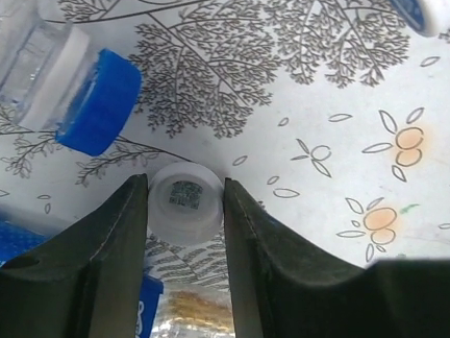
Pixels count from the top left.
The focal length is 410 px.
<question>Is the horizontal gap from the blue cap seen at <101, 107> to the left edge bigger than half the image width?
1. no
2. yes</question>
<answer>1</answer>
<question>After spinning the image a full circle, would the blue cap seen at <101, 107> lie left or right of centre?
1. right
2. left</question>
<answer>2</answer>
